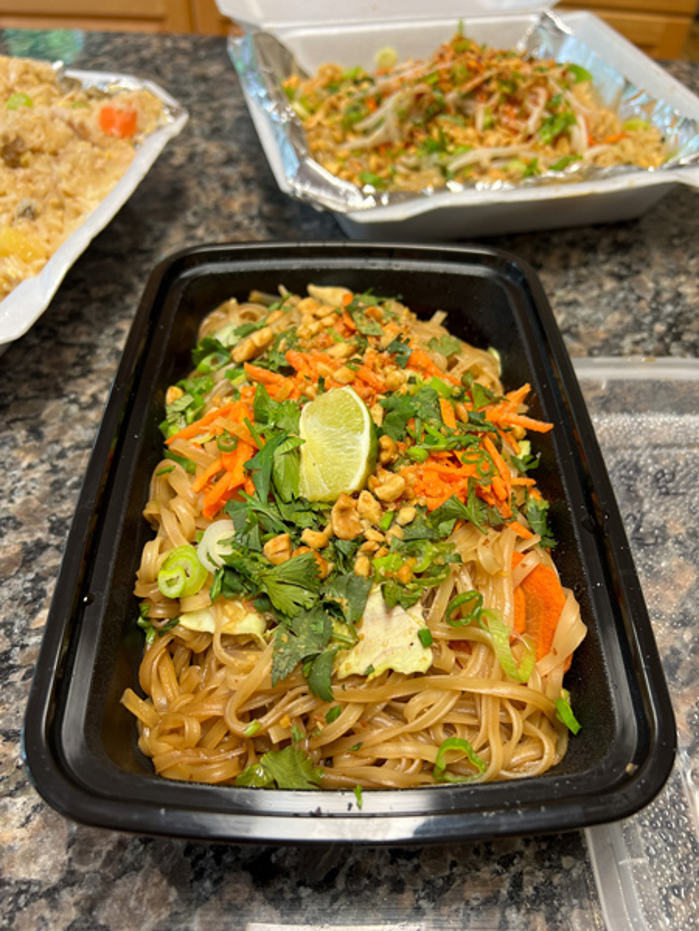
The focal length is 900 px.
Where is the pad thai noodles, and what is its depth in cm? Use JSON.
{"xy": [347, 560], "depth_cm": 24.9}
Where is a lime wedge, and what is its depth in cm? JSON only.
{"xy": [336, 446], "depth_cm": 25.9}
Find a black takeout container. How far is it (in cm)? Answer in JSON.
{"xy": [117, 536], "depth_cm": 24.7}
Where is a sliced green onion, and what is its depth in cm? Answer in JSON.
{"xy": [507, 650], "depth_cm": 24.5}
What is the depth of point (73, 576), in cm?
23.3
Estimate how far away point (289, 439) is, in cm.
26.1
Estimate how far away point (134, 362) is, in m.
0.284
